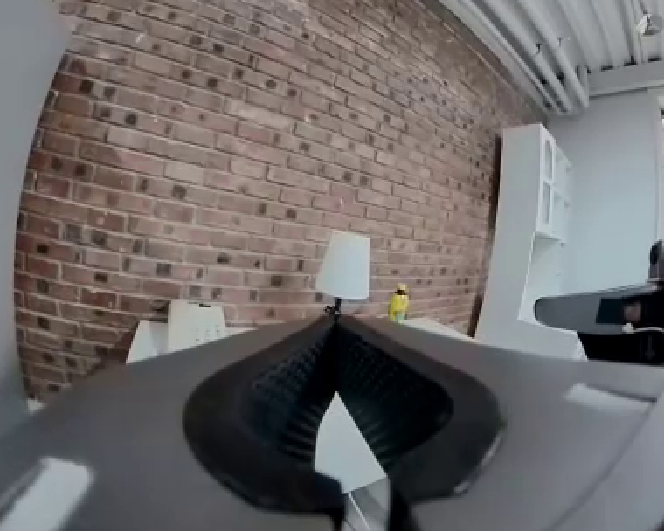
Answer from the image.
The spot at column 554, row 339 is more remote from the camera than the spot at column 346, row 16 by 46.1 cm.
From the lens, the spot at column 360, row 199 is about 101.9 cm away.
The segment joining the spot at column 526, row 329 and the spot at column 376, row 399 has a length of 173.0 cm.
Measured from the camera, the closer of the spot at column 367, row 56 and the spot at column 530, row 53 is the spot at column 367, row 56.
